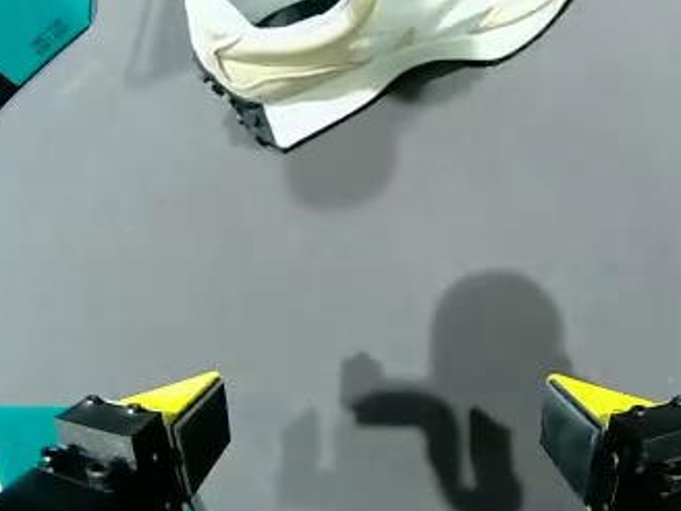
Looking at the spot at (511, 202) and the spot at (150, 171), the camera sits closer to the spot at (511, 202).
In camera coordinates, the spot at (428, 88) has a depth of 27.4 cm.
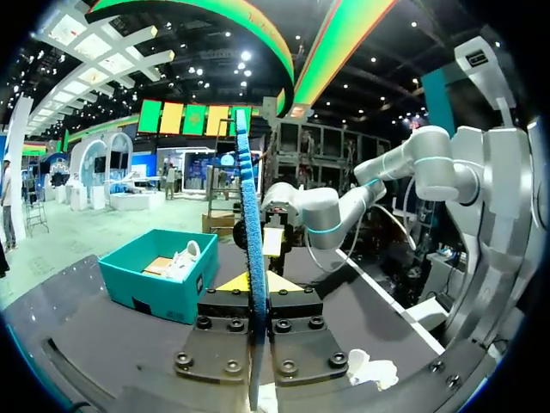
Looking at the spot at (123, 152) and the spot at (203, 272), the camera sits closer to the spot at (203, 272).
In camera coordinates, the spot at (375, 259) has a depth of 236.7 cm.
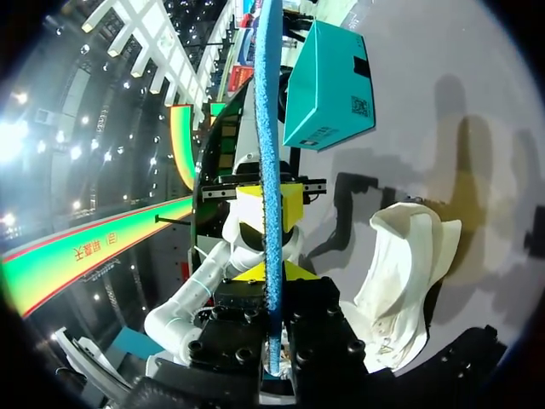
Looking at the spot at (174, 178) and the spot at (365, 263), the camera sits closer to the spot at (365, 263).
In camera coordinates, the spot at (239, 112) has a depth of 247.5 cm.
